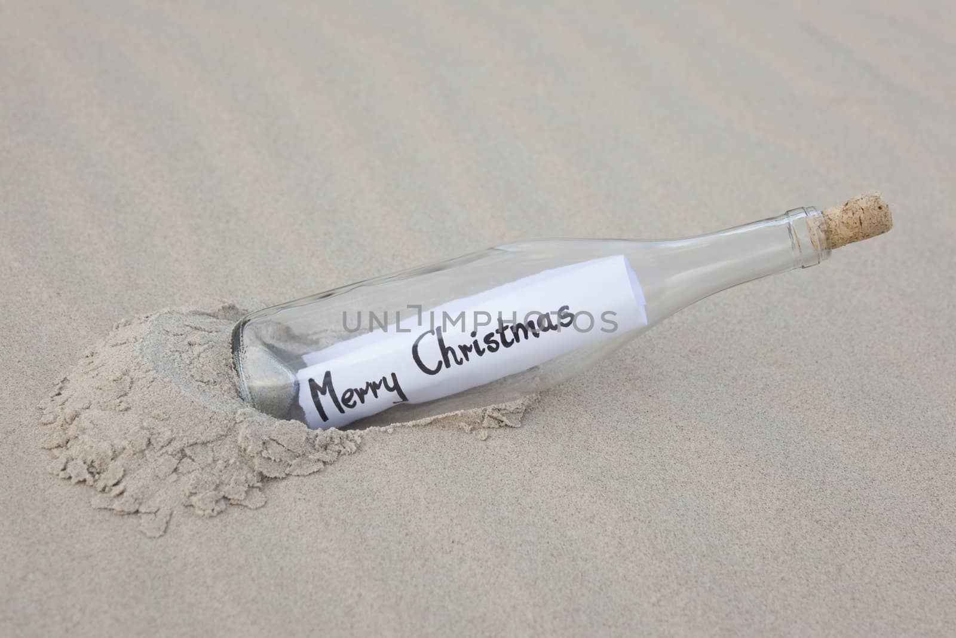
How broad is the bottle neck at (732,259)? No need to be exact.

About 1 inch.

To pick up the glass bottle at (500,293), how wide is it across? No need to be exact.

About 3 inches.

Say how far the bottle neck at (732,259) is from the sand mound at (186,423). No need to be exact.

About 10 inches.

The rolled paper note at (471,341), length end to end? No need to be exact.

About 7 inches.

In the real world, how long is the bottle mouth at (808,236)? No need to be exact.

About 1 inch.

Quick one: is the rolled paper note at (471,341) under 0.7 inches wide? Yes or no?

No.

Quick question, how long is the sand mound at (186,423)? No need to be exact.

About 8 inches.

